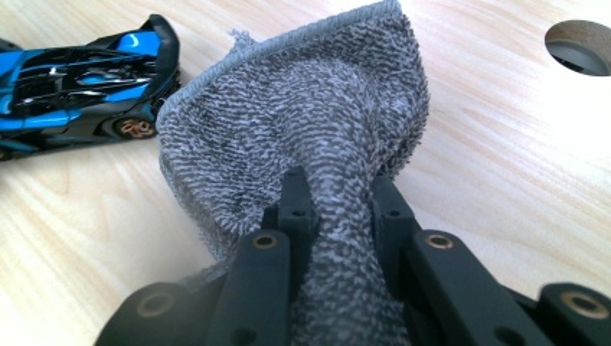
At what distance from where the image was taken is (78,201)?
0.575 ft

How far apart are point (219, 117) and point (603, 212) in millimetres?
187

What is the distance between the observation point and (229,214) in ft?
0.305

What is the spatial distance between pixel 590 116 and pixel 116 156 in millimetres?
277

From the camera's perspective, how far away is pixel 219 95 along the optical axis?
0.361 ft

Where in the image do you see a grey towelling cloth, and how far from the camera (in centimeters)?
(303, 144), 9.4 centimeters

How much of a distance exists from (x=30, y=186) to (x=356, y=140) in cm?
19.8

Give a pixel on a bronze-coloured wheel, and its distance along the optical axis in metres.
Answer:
[133, 129], 0.181 metres

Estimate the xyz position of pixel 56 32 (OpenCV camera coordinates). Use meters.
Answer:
(-0.192, -0.108, 0.240)

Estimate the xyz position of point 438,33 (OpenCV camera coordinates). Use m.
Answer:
(0.092, -0.095, 0.214)

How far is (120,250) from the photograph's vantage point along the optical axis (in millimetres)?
161

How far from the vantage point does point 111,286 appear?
0.154 meters

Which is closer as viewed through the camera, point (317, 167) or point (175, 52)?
point (317, 167)

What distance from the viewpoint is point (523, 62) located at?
0.650 ft

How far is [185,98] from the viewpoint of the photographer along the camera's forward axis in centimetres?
10.7

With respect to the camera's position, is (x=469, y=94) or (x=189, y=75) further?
(x=189, y=75)

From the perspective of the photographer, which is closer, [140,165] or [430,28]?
[140,165]

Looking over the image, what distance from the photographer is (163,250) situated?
0.524 ft

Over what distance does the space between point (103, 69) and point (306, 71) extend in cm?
13.9
